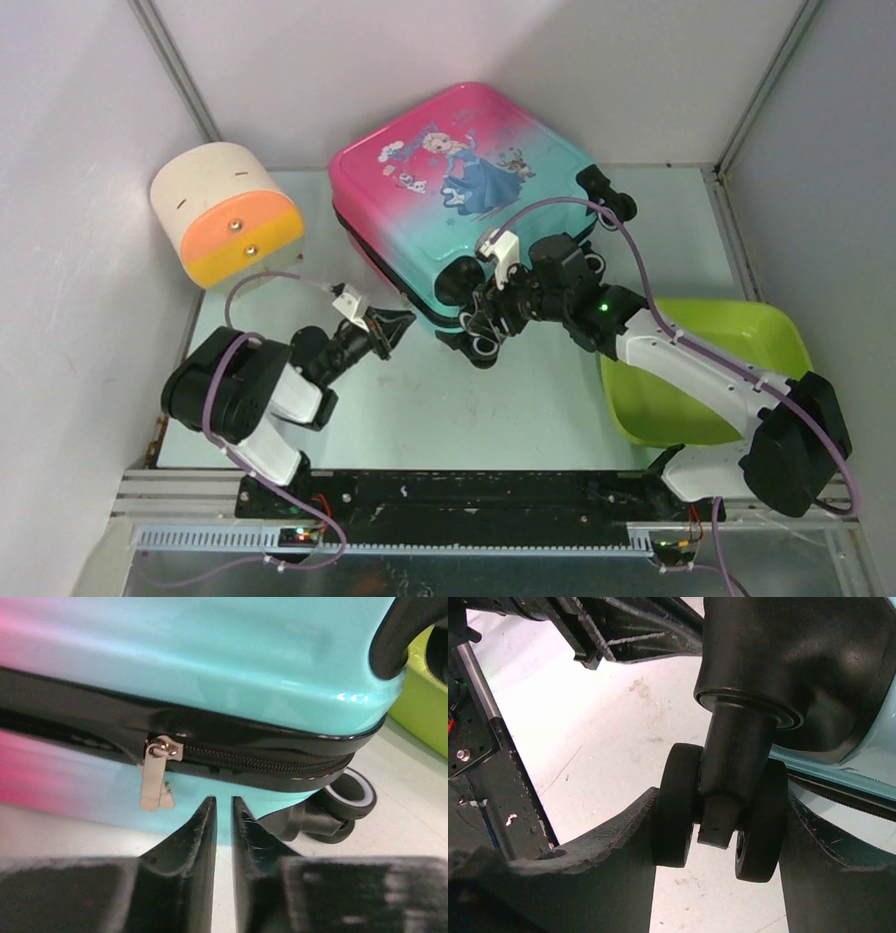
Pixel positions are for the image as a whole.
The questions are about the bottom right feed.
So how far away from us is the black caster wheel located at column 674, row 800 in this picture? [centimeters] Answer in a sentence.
The black caster wheel located at column 674, row 800 has a depth from the camera of 11.7 cm.
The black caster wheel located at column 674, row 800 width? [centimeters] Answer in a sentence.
Edge to edge, the black caster wheel located at column 674, row 800 spans 1.6 cm.
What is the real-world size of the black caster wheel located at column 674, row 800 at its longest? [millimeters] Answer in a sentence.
The length of the black caster wheel located at column 674, row 800 is about 48 mm.
